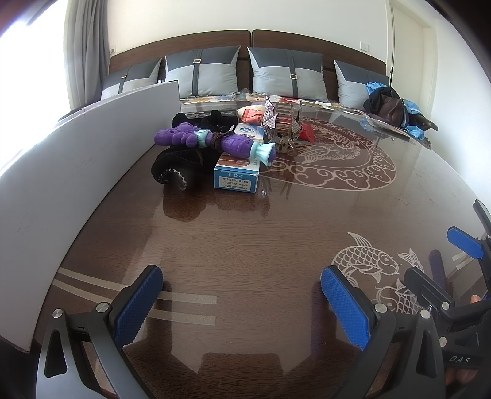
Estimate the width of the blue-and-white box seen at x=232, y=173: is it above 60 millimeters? no
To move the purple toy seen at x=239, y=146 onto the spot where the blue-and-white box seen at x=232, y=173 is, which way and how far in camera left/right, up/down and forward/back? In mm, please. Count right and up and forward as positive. [-6, -26, 1]
